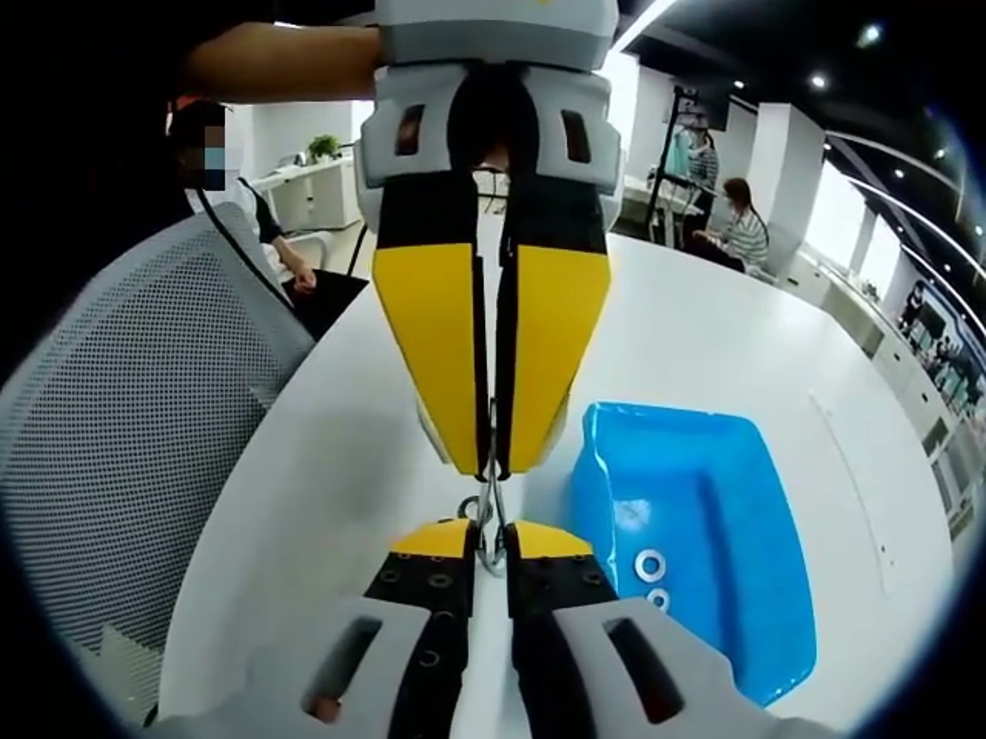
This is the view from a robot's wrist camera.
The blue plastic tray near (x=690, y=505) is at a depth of 17.0 cm.
